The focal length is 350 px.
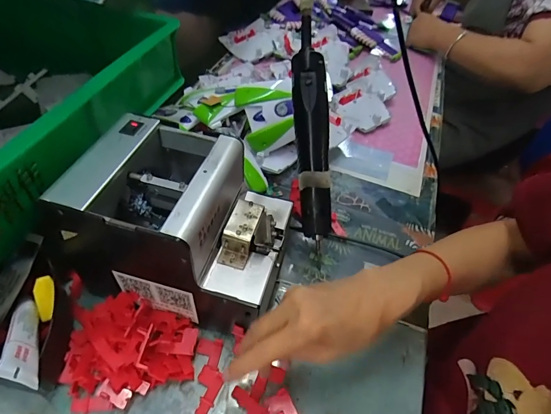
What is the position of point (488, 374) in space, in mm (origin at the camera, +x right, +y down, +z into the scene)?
(165, 129, 273)

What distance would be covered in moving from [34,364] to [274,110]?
14.67 inches

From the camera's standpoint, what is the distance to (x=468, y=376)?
0.320 metres

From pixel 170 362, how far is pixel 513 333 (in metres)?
0.282

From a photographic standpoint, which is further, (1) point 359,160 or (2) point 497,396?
(1) point 359,160

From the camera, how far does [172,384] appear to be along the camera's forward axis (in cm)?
31.7

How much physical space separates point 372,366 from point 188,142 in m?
0.281

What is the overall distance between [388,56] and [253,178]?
1.655 feet

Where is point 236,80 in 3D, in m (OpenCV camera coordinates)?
(-0.066, -0.215, 0.603)

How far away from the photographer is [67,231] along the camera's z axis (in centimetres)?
28.1

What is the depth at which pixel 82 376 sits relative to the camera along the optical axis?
0.297 metres

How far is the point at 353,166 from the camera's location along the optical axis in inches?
21.18

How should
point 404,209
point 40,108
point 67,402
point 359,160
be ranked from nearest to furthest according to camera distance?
1. point 67,402
2. point 40,108
3. point 404,209
4. point 359,160

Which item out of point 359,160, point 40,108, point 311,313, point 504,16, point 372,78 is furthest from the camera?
point 504,16

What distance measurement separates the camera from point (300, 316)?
247 mm

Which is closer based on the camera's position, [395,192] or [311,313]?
[311,313]

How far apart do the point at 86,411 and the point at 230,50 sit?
65.8 cm

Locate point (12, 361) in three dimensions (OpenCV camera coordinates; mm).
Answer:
(-180, 106, 243)

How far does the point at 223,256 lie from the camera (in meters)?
0.316

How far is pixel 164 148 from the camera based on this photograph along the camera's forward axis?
35.4cm

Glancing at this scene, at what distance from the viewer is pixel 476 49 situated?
66.2cm

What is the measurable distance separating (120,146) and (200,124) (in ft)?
0.619

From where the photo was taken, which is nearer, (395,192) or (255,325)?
(255,325)
